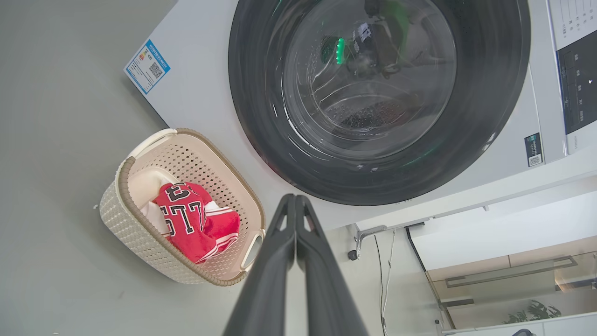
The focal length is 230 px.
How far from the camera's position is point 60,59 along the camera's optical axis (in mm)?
372

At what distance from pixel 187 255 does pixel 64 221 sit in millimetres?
188

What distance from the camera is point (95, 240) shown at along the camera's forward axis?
363mm

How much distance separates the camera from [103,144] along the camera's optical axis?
40.7 centimetres

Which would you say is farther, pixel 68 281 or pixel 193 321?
pixel 193 321

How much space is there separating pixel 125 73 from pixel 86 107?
128mm

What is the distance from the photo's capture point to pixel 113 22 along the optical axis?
47.5 centimetres

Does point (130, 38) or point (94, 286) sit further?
point (130, 38)

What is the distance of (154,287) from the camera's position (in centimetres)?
42.6

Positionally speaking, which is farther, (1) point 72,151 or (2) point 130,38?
(2) point 130,38

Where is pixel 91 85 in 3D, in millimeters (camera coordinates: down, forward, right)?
(-175, 412, -391)

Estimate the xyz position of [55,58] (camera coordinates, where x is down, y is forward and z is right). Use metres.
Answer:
(-0.208, 0.366, -0.420)

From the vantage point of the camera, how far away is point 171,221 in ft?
1.27

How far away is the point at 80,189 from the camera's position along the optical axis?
360 mm

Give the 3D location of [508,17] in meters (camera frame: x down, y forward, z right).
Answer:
(-0.210, 0.281, 0.272)

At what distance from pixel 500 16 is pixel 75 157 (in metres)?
0.67

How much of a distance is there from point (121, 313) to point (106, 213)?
17.1cm

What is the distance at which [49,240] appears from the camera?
1.016ft

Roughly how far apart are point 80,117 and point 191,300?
414 mm

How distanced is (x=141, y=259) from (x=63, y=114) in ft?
0.93

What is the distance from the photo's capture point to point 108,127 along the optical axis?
421 mm
